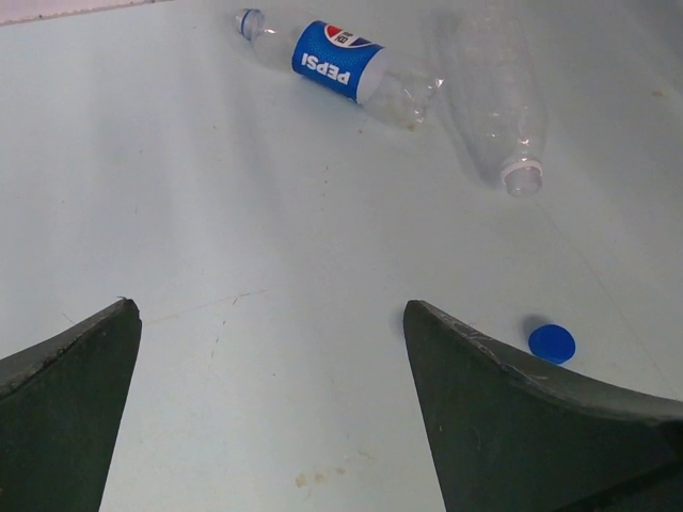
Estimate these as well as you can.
(1) Reading this image like a line of Arabic text, which would you reach first, the bottle at (386, 80) or the blue cap at (553, 347)?
Solution: The blue cap.
(2) From the camera's perspective, is 'to the left of the bottle at (386, 80)' a wrong description of where the blue cap at (553, 347) is?
Solution: Yes.
